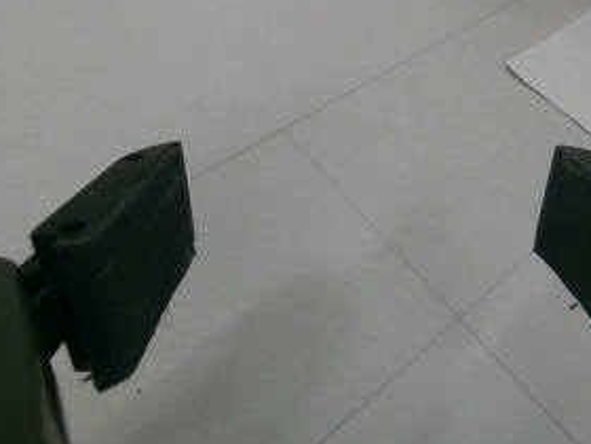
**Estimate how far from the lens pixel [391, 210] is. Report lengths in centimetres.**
Approx. 15.5 cm

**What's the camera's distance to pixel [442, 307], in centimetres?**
Approx. 13.8 cm

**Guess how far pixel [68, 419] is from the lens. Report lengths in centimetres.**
Approx. 12.3 cm

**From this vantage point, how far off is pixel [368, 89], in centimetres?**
Approx. 18.3 cm

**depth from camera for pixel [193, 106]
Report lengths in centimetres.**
Approx. 17.8 cm

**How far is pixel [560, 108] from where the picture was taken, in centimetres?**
Approx. 17.8 cm

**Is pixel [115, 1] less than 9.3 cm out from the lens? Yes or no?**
No

